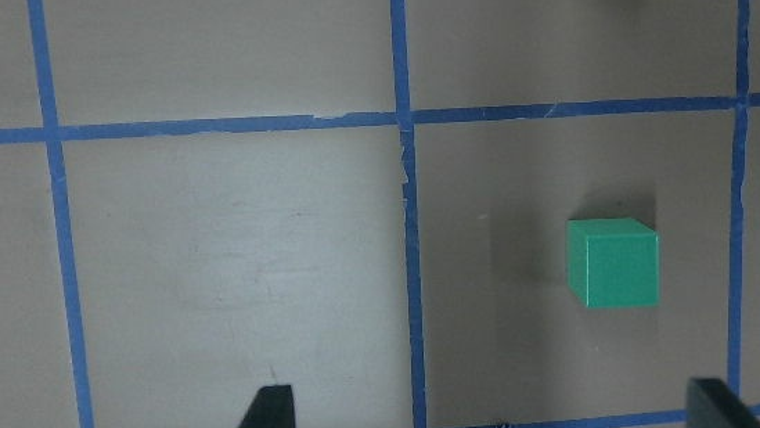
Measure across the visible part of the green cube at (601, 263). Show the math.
Physical size ≈ 6.0 cm
Endpoints: (568, 263), (658, 263)
Apparent size = 658 - 568 = 90 px
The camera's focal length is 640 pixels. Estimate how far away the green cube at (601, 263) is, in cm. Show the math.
Depth = focal length * physical size / apparent size = 640 * 6.0 / 90 = 42.7 cm
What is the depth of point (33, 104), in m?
0.428
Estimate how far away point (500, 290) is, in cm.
46.6
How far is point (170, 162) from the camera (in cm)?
43.9
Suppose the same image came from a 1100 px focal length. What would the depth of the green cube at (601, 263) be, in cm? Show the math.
Depth = focal length * physical size / apparent size = 1100 * 6.0 / 90 = 73.3 cm
